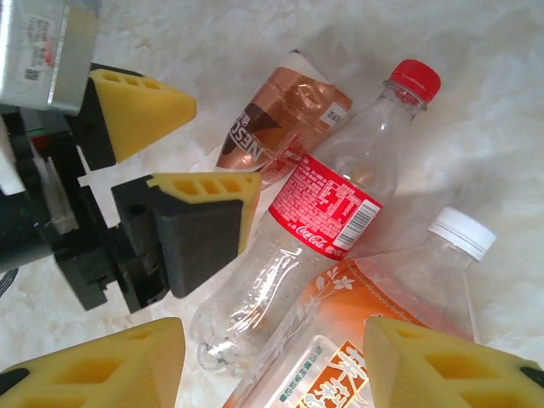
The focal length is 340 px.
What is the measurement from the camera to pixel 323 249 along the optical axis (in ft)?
0.670

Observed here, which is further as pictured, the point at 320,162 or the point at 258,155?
the point at 258,155

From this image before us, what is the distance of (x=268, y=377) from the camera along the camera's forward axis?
18.6 centimetres

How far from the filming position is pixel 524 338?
0.195 m

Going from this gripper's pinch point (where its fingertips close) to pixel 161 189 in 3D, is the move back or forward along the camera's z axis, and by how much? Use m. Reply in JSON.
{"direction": "forward", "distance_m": 0.036}

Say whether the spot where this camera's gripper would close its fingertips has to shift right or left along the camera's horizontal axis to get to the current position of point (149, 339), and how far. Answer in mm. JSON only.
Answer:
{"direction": "left", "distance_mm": 29}

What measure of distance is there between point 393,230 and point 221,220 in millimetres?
145

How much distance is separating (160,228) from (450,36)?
23.6 cm

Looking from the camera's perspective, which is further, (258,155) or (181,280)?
(258,155)

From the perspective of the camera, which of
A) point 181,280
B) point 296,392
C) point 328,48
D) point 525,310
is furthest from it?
point 328,48

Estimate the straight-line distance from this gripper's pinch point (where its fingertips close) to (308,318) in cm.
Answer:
9.1

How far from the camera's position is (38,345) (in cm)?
41.4

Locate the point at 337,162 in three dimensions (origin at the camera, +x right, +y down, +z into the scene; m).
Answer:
(0.038, -0.026, 0.197)

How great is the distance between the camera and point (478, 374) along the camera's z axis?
0.218ft

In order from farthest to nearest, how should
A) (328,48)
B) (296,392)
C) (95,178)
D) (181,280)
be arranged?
(95,178) > (328,48) > (296,392) > (181,280)

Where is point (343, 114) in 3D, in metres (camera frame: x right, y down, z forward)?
(0.049, -0.063, 0.226)

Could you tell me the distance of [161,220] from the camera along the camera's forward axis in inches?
4.79

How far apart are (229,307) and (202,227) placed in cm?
11.7

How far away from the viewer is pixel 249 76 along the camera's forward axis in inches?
12.21

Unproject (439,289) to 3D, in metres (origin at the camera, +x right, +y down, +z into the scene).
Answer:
(0.089, 0.043, 0.176)

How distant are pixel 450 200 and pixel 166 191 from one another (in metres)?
0.184

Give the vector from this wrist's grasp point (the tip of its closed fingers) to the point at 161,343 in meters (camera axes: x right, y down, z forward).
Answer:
(-0.026, -0.004, -0.017)

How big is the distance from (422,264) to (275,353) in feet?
0.311

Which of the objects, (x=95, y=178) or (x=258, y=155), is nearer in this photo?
(x=258, y=155)

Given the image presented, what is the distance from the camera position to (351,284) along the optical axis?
0.574 ft

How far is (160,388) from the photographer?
7.5 cm

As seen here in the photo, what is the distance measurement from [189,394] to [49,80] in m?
0.285
